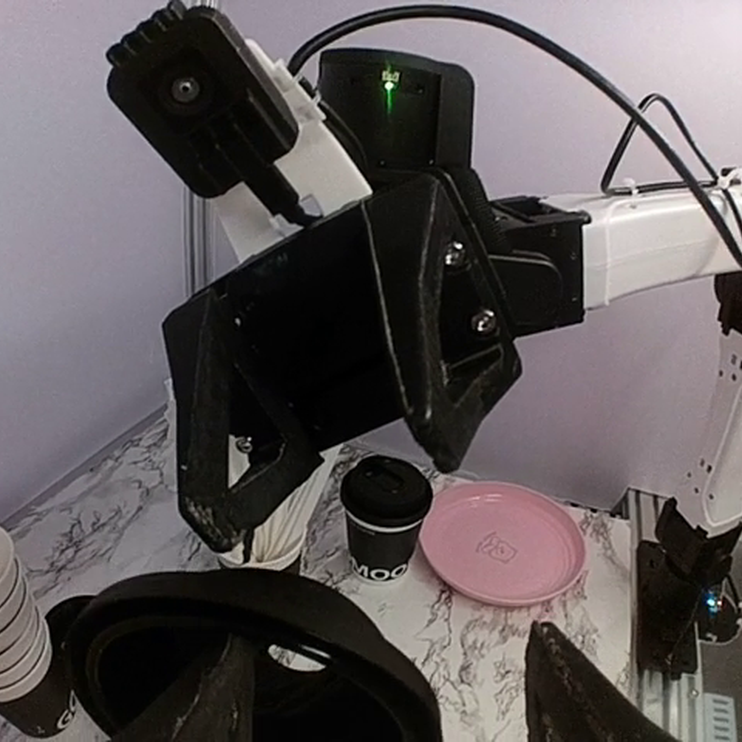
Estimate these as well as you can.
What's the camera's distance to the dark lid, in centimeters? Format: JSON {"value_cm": 47.8}
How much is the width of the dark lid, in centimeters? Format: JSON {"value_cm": 8.5}
